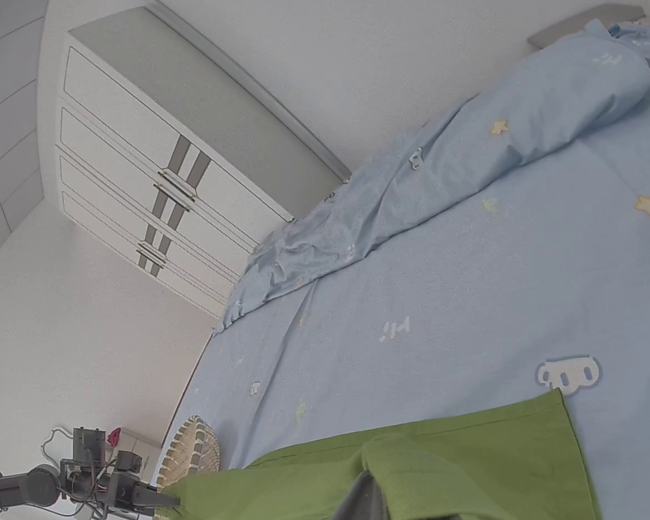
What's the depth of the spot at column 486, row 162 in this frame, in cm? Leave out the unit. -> 41.4
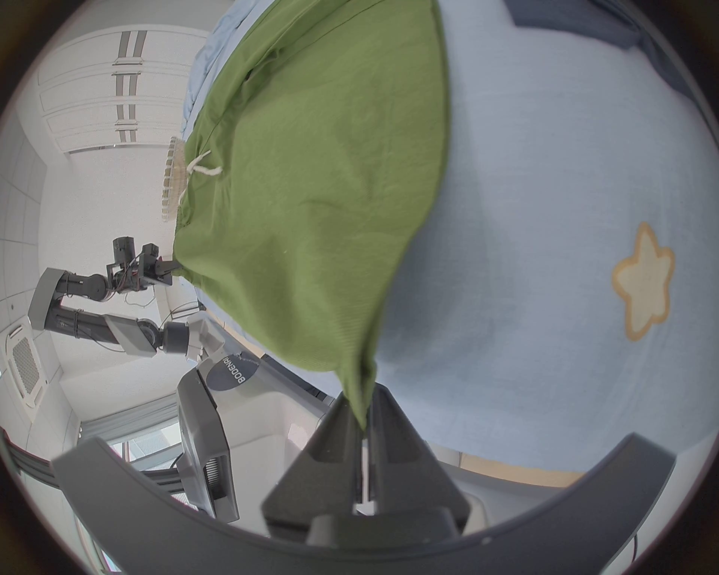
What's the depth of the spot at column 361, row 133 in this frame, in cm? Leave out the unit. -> 7.8
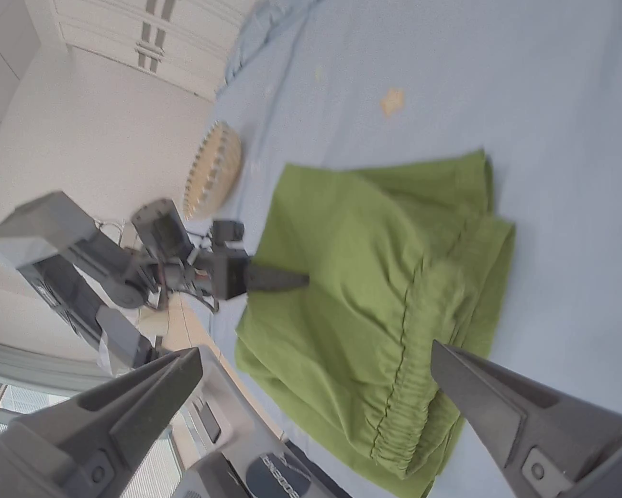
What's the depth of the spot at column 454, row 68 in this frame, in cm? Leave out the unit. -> 19.3
